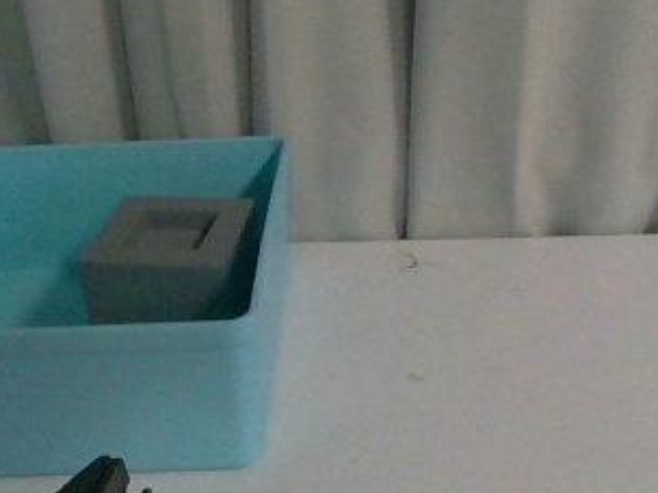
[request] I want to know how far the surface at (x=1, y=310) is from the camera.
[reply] roughly 63.9 centimetres
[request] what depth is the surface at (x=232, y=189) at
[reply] roughly 63.9 centimetres
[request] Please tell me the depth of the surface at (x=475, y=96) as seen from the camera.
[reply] roughly 61.9 centimetres
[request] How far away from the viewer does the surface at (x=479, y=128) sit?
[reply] roughly 63.5 centimetres
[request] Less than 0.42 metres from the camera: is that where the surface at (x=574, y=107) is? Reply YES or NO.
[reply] NO
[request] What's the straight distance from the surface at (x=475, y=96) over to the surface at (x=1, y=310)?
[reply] roughly 37.8 centimetres
